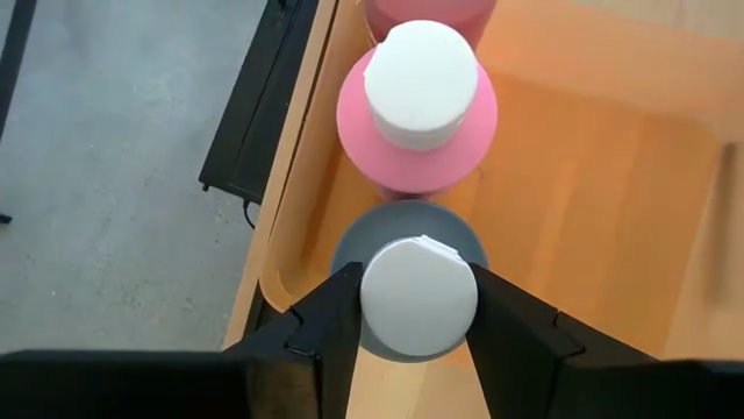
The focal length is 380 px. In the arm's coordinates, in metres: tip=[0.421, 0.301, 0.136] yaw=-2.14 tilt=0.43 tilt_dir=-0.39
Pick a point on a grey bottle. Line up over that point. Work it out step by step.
Grey bottle: at (409, 251)
Spot straight below the gripper: (410, 279)
Error right in the picture ≈ 0.000 m
Error up in the picture ≈ 0.008 m
Picture right, in the arm's axes = (cos(yaw), sin(yaw)) = (cos(-2.14), sin(-2.14)) = (-0.539, -0.842)
Picture up, in the arm's axes = (-sin(yaw), cos(yaw)) = (0.842, -0.539)
Move = error right × picture right + error up × picture up = 0.000 × (-0.539, -0.842) + 0.008 × (0.842, -0.539) = (0.007, -0.004) m
Target = tip + move = (0.421, 0.301) + (0.007, -0.004) = (0.428, 0.297) m
Distance to move = √(0.007² + (-0.004)²) = 0.008 m
Lined up to begin with (within 0.02 m)? 0.008 < 0.02, so yes
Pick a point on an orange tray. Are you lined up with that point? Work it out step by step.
Orange tray: at (605, 175)
Spot straight below the gripper: (410, 279)
Error right in the picture ≈ 0.125 m
Error up in the picture ≈ 0.053 m
Picture right, in the arm's axes = (cos(yaw), sin(yaw)) = (cos(-2.14), sin(-2.14)) = (-0.539, -0.842)
Picture up, in the arm's axes = (-sin(yaw), cos(yaw)) = (0.842, -0.539)
Move = error right × picture right + error up × picture up = 0.125 × (-0.539, -0.842) + 0.053 × (0.842, -0.539) = (-0.023, -0.134) m
Target = tip + move = (0.421, 0.301) + (-0.023, -0.134) = (0.398, 0.167) m
Distance to move = √((-0.023)² + (-0.134)²) = 0.136 m
Lined up (within 0.02 m)? 0.136 ≥ 0.02, so no
